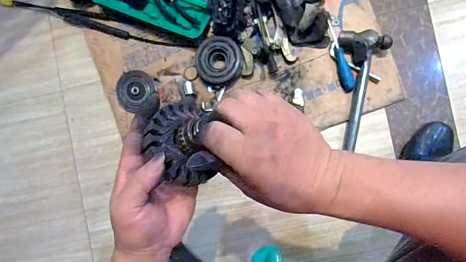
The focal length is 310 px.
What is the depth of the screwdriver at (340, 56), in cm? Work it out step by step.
Opposite edges: (328, 19), (351, 91)
Real size parallel to the image plane ≈ 18.2 cm
Size in pixels = √((351 − 328)² + (91 − 19)²) = 76 px
Depth = focal length × real size ÷ size in pixels = 310 × 18.2 ÷ 76 = 74.2 cm
